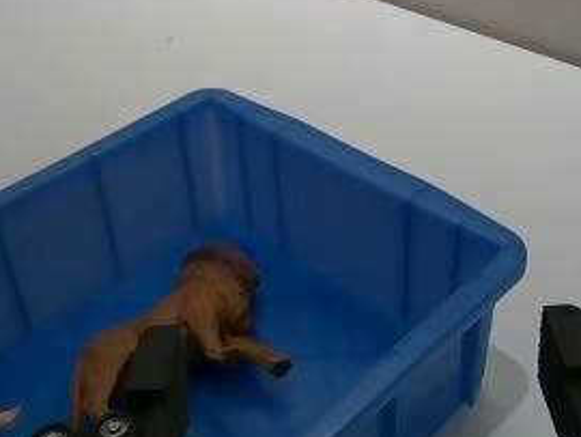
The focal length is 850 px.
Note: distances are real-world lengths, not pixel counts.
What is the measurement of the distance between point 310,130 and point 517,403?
0.142 m

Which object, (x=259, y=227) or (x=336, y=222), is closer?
(x=336, y=222)

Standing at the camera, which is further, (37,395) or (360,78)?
(360,78)

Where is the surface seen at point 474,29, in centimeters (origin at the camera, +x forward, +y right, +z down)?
(59.8, 13.3, -13.7)

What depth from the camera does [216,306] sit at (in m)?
0.341

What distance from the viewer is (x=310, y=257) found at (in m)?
0.398

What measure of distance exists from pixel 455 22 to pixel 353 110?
142mm

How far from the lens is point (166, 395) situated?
0.537 feet

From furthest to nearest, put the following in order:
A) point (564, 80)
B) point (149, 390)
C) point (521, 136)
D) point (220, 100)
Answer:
point (564, 80) > point (521, 136) > point (220, 100) > point (149, 390)

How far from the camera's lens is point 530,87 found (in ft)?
1.736

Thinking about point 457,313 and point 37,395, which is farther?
point 37,395

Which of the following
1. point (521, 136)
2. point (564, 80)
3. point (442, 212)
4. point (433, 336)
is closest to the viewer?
point (433, 336)

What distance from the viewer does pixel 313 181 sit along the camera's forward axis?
0.370 m

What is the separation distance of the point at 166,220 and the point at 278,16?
0.265 metres

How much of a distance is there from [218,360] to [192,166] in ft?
0.375

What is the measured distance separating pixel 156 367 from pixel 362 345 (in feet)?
0.684

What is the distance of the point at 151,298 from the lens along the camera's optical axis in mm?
394

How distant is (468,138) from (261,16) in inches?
8.30

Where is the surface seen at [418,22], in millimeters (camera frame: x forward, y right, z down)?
(602, 93, -142)

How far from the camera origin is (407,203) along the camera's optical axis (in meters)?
0.333

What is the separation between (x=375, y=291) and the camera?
37.5cm

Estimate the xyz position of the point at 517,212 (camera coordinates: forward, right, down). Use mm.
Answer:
(437, 118, -4)

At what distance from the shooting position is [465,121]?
1.649 feet
